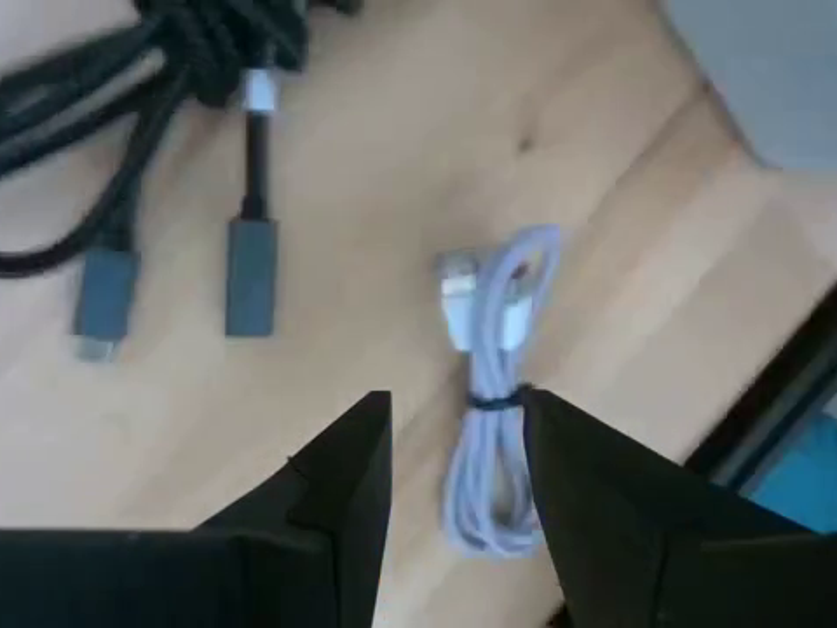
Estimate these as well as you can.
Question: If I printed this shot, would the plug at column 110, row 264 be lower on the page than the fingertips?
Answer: no

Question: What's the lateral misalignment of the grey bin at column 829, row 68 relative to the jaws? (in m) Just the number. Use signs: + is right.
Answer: 0.098

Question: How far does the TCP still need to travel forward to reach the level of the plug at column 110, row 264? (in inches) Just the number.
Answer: 1.9

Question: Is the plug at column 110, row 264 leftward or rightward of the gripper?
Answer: left

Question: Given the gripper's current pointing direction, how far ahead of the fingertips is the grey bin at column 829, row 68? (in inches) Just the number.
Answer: 2.3

